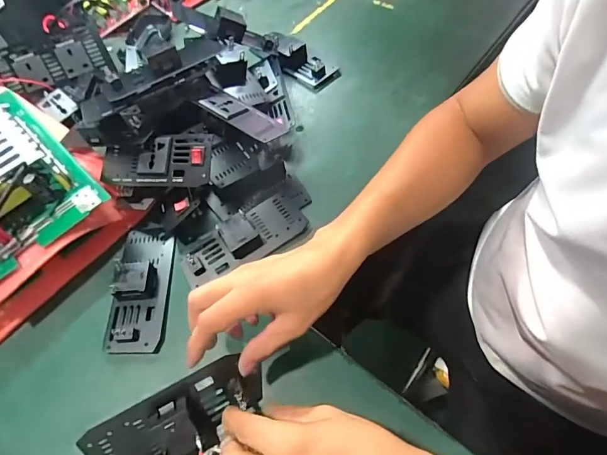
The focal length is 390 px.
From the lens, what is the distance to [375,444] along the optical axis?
0.255 meters

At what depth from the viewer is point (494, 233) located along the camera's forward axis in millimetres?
473

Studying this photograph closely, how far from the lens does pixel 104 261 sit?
1.433 feet

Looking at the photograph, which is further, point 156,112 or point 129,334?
point 156,112

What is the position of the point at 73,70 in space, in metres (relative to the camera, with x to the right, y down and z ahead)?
(-0.337, -0.230, 0.567)

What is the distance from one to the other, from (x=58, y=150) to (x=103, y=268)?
0.474 ft

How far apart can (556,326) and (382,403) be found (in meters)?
0.171

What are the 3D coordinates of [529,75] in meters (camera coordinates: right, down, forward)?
(0.176, -0.118, 0.301)

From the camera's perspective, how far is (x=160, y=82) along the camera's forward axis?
1.358 feet

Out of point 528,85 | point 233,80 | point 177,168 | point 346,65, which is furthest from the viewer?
point 346,65

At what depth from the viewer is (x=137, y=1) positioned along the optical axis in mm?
608

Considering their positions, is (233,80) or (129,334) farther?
(233,80)

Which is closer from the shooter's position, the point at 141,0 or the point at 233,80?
the point at 233,80

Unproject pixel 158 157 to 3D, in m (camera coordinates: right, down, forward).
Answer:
(-0.156, -0.075, 0.415)

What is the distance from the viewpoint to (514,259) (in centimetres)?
39.1

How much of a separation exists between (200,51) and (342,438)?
1.387 feet

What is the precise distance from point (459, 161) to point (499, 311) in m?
0.176

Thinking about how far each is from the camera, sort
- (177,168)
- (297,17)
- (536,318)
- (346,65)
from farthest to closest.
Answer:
(297,17)
(346,65)
(177,168)
(536,318)

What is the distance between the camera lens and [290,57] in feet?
1.786

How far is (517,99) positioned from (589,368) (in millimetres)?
237

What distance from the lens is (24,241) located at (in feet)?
1.263

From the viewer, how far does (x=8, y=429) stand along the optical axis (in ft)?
1.150

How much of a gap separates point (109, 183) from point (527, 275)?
0.450m
